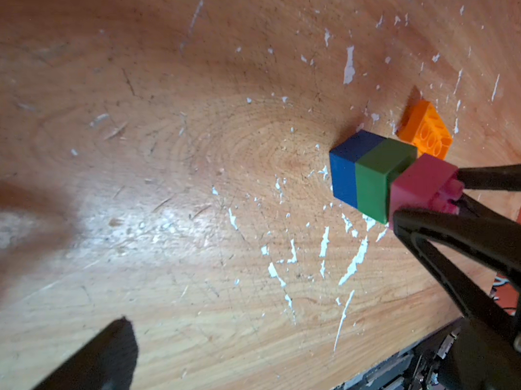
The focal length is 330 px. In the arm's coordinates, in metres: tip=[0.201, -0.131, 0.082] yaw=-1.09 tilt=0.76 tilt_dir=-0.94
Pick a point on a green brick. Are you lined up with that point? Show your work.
Green brick: at (378, 167)
Going straight down, the gripper lands at: (187, 232)
Error right in the picture ≈ 0.088 m
Error up in the picture ≈ 0.013 m
Picture right, in the arm's axes = (cos(yaw), sin(yaw)) = (cos(-1.09), sin(-1.09)) = (0.462, -0.887)
Picture up, in the arm's axes = (-sin(yaw), cos(yaw)) = (0.887, 0.462)
Move = error right × picture right + error up × picture up = 0.088 × (0.462, -0.887) + 0.013 × (0.887, 0.462) = (0.052, -0.072) m
Goal = tip + move = (0.201, -0.131) + (0.052, -0.072) = (0.253, -0.203) m
Length of the move = √(0.052² + (-0.072)²) = 0.089 m
Lined up (within 0.02 m)? 0.089 ≥ 0.02, so no
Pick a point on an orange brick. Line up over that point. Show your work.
Orange brick: at (424, 131)
Going straight down, the gripper lands at: (187, 232)
Error right in the picture ≈ 0.177 m
Error up in the picture ≈ 0.007 m
Picture right, in the arm's axes = (cos(yaw), sin(yaw)) = (cos(-1.09), sin(-1.09)) = (0.462, -0.887)
Picture up, in the arm's axes = (-sin(yaw), cos(yaw)) = (0.887, 0.462)
Move = error right × picture right + error up × picture up = 0.177 × (0.462, -0.887) + 0.007 × (0.887, 0.462) = (0.088, -0.154) m
Goal = tip + move = (0.201, -0.131) + (0.088, -0.154) = (0.289, -0.285) m
Length of the move = √(0.088² + (-0.154)²) = 0.177 m
Lined up before moving (within 0.02 m)? 0.177 ≥ 0.02, so no
